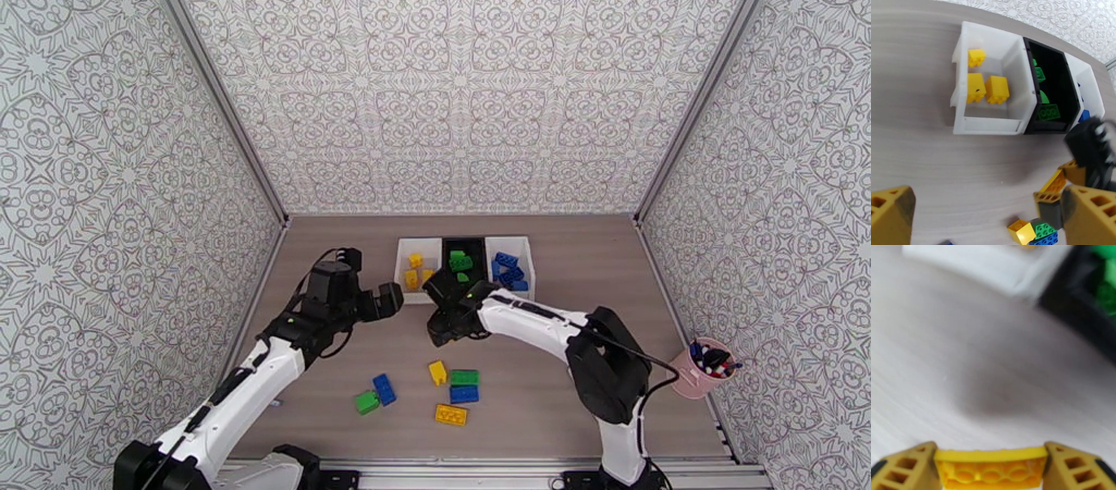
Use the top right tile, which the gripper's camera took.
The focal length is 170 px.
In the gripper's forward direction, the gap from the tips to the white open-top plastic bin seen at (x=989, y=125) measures 164 millimeters.
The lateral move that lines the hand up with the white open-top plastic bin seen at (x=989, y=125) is 6 millimeters right.
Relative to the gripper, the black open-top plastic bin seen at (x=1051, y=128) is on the right.
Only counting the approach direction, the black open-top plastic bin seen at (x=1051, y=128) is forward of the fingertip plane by 203 millimeters.
